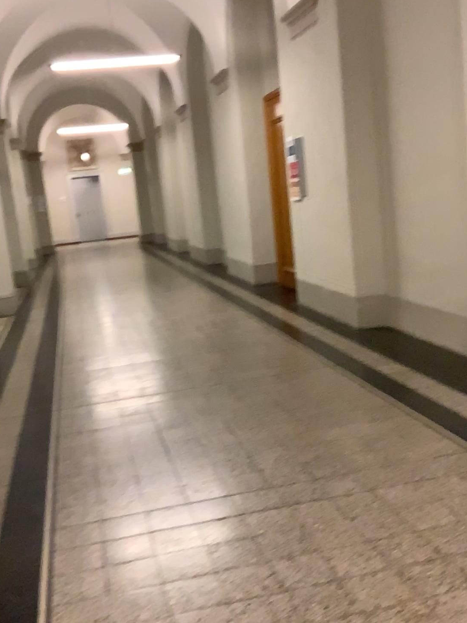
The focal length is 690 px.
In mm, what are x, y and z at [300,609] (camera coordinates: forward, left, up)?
(2305, -219, -984)

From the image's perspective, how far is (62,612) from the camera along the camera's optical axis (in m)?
2.39

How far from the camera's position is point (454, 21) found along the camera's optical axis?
453 centimetres

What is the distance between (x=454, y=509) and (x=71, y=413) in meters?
2.58

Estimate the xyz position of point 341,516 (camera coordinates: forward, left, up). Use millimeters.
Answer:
(2918, -452, -856)

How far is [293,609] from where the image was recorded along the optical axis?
2307mm

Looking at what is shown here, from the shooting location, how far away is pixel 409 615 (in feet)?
7.34

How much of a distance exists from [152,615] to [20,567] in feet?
2.23

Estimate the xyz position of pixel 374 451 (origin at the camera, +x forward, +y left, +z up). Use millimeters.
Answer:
(3538, -712, -712)

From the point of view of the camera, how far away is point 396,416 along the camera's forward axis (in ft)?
13.2

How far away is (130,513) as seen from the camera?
3099mm

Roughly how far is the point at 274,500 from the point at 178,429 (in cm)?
113

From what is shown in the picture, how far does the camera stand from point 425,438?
365 centimetres

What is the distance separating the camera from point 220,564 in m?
2.62

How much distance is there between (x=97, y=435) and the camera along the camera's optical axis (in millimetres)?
4103
